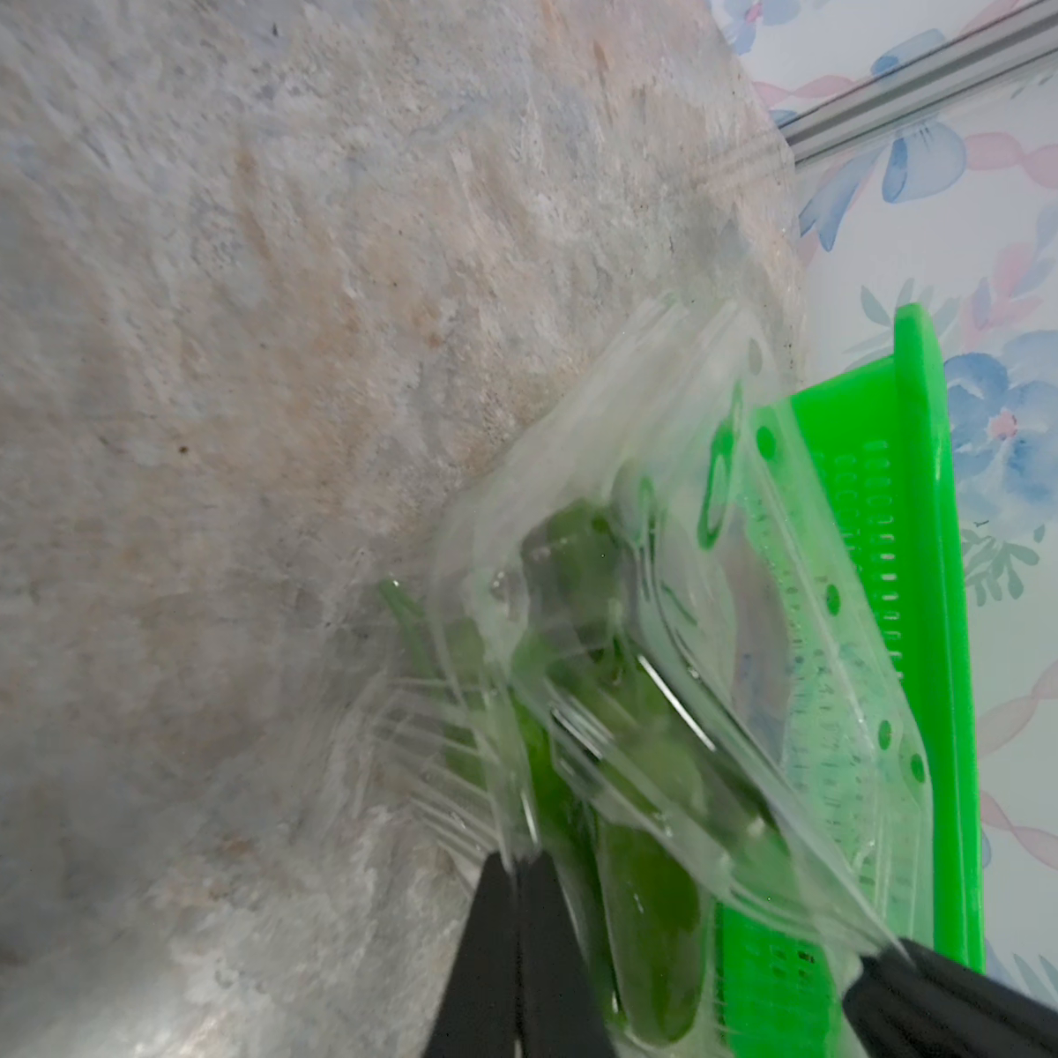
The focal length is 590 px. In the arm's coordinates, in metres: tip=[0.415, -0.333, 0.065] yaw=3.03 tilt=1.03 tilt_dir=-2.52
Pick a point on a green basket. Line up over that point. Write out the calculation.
Green basket: at (875, 416)
Going straight down, the gripper lands at: (332, 814)
Gap right in the picture ~ 0.201 m
Gap up in the picture ~ 0.119 m
Picture right, in the arm's axes = (cos(yaw), sin(yaw)) = (cos(3.03), sin(3.03)) = (-0.994, 0.111)
Picture up, in the arm's axes = (-sin(yaw), cos(yaw)) = (-0.111, -0.994)
Move = gap right * picture right + gap up * picture up = 0.201 * (-0.994, 0.111) + 0.119 * (-0.111, -0.994) = (-0.213, -0.096) m
Target = tip + move = (0.415, -0.333) + (-0.213, -0.096) = (0.202, -0.429) m
Length of the move = sqrt((-0.213)**2 + (-0.096)**2) = 0.234 m
Lined up to begin with (within 0.02 m)? 0.234 >= 0.02, so no
